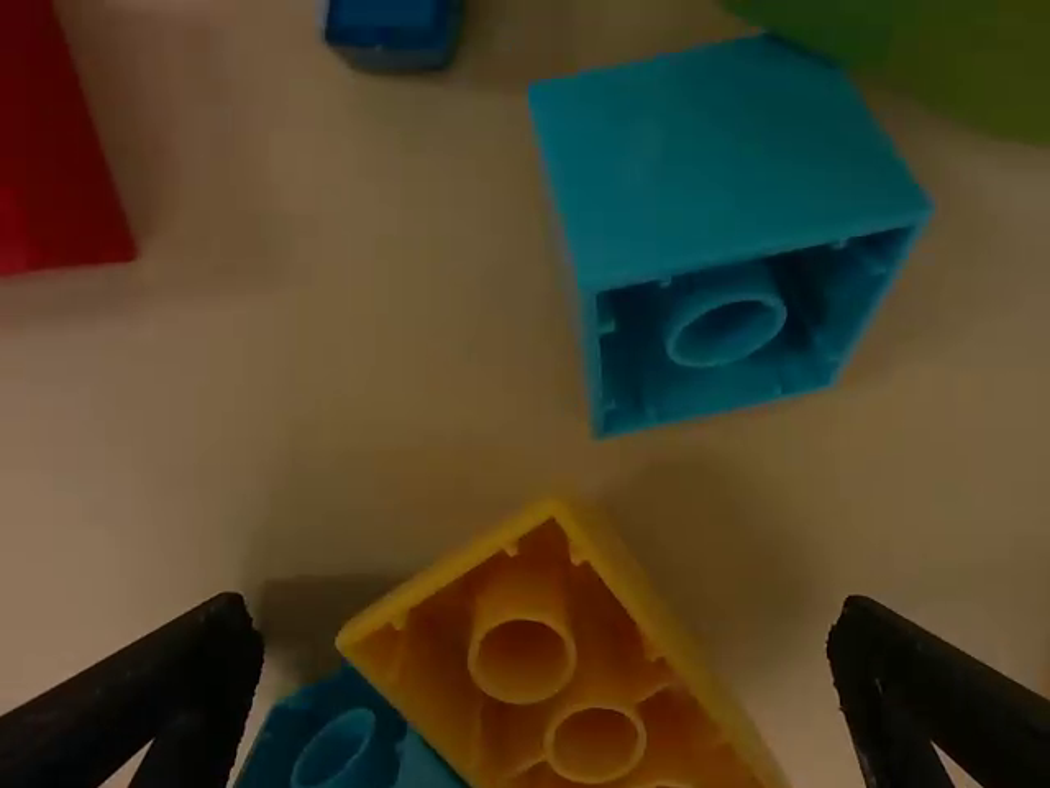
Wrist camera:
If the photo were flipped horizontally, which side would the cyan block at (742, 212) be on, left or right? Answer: left
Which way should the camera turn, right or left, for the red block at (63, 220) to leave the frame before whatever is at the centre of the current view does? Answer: right
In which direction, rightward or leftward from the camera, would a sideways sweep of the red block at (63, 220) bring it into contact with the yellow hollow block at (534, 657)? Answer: rightward
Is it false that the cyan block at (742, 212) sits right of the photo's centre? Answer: no
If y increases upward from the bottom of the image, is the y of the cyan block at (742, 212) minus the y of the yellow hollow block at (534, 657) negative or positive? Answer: positive
